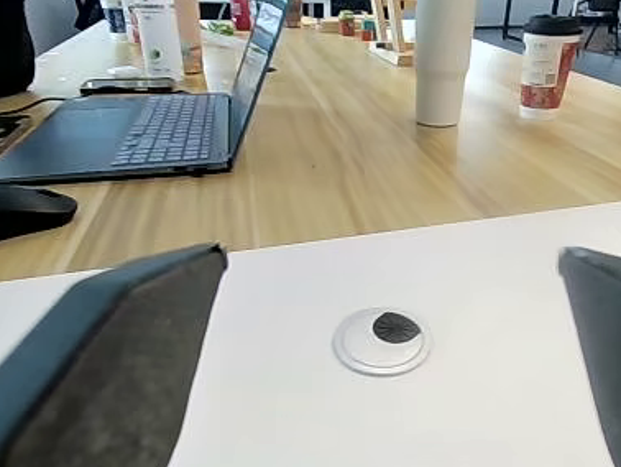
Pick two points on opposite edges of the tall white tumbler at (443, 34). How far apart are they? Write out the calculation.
Real span ≈ 7.0 cm
Opposite edges: (414, 33), (471, 35)
Span in pixels = sqrt((471 - 414)^2 + (35 - 33)^2) = 57 px
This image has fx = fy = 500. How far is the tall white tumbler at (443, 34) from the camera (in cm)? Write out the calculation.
Distance = focal length * real span / span in pixels = 500 * 7.0 / 57 = 61.4 cm
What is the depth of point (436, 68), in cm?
61.8
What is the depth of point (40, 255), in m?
0.36
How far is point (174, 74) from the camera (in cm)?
81.3
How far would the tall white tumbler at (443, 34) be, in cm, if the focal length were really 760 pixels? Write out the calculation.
Distance = focal length * real span / span in pixels = 760 * 7.0 / 57 = 93.3 cm
